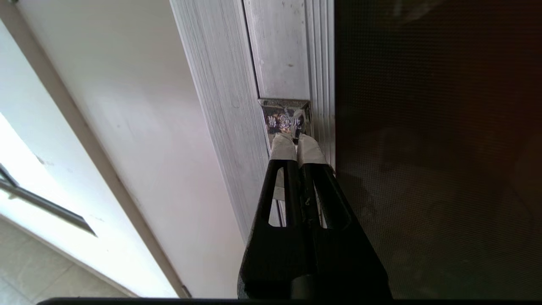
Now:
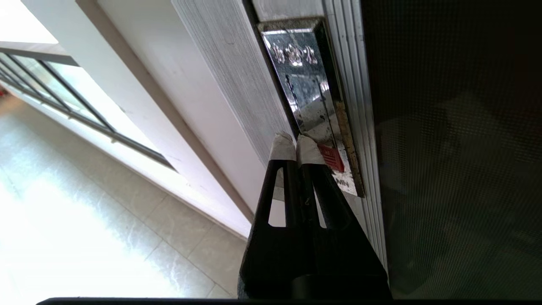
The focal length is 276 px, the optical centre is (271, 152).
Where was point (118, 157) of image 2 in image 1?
[13, 217]
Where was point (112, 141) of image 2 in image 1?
[10, 197]
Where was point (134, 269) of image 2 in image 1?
out of view
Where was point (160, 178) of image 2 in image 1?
[68, 243]
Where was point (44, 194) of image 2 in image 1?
out of view
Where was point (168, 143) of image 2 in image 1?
[92, 200]
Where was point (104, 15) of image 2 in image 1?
[49, 63]
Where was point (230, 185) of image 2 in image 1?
[159, 249]
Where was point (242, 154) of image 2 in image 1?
[179, 214]
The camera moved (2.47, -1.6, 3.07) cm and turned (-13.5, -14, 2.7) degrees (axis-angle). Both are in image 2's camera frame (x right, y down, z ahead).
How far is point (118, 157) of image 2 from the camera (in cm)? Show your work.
Same point in image 1: (13, 217)
Lens distortion: small
Without the rotation = (13, 217) rotated by (13.5, 14, -2.7) degrees = (124, 154)
Parallax in x = 124 - 118 = 6 px, too small to triangulate
Estimated depth ~ 254.2 cm
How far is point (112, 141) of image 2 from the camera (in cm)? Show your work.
Same point in image 1: (10, 197)
Lens distortion: small
Without the rotation = (10, 197) rotated by (13.5, 14, -2.7) degrees = (118, 138)
Parallax in x = 118 - 112 = 6 px, too small to triangulate
Estimated depth ~ 206.8 cm
